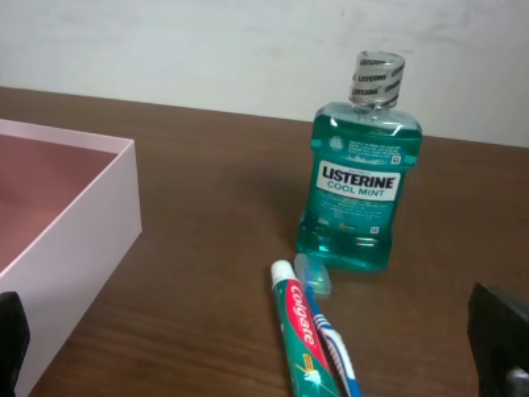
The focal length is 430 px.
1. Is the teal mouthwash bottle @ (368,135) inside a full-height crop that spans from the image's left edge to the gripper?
No.
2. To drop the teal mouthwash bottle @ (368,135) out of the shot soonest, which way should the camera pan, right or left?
Left.
